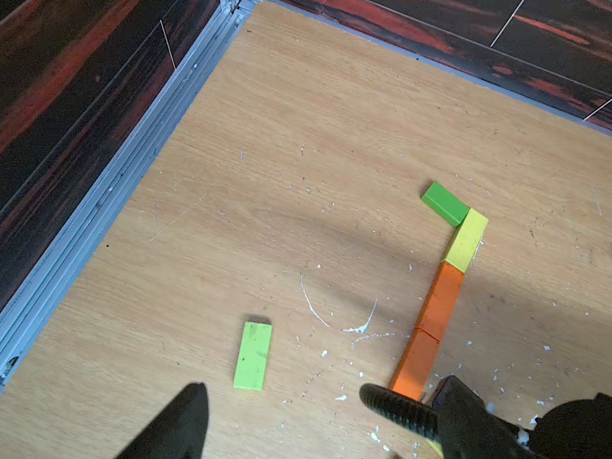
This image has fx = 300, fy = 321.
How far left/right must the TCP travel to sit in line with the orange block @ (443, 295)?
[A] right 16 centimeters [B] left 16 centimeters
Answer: [A]
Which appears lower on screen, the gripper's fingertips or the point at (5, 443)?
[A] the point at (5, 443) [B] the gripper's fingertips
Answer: [A]
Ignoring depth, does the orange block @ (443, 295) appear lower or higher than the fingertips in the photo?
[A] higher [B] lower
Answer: [A]
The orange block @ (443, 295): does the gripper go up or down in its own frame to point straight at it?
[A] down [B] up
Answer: [A]
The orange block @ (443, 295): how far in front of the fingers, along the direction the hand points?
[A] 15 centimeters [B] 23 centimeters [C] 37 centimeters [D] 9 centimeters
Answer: [B]
